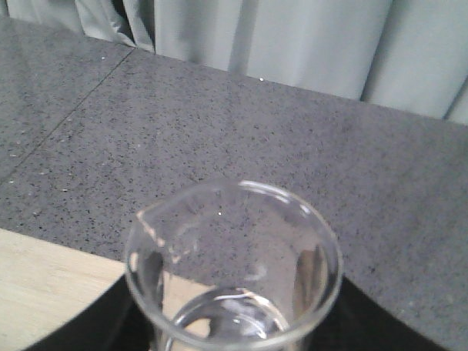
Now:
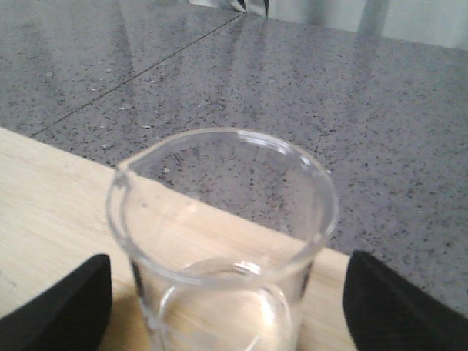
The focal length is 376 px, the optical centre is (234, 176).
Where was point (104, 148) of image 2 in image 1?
[35, 214]
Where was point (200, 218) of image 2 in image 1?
[111, 272]
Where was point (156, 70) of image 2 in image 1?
[64, 127]
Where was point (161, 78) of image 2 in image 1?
[69, 136]
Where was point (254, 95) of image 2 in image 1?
[145, 148]
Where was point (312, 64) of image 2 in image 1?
[190, 111]
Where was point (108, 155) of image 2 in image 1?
[39, 221]
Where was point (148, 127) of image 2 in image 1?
[66, 190]
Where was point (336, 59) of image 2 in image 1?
[208, 104]
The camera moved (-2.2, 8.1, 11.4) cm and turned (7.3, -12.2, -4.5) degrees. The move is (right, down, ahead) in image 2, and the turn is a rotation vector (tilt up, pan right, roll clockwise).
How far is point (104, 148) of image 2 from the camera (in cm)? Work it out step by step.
Same point in image 1: (35, 214)
Lens distortion: small
With the camera's turn undone = (35, 214) rotated by (-7.3, 12.2, 4.5) degrees = (122, 246)
Disparity in y = 246 − 148 = 98 px
Pixels from centre = 246 − 176 = 70 px
Depth = (focal length × move down − pixels from centre × move ahead) / disparity = (376 × 8.1 − 70 × 11.4) / 98 = (3045.6 − 798) / 98 = 2247.6 / 98 = 22.9 cm
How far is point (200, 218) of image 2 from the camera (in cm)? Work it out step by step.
Same point in image 1: (111, 272)
Lens distortion: small
With the camera's turn undone = (111, 272) rotated by (-7.3, 12.2, 4.5) degrees = (183, 312)
Disparity in y = 312 − 218 = 94 px
Pixels from centre = 312 − 176 = 136 px
Depth = (focal length × move down − pixels from centre × move ahead) / disparity = (376 × 8.1 − 136 × 11.4) / 94 = (3045.6 − 1550.4) / 94 = 1495.2 / 94 = 15.9 cm
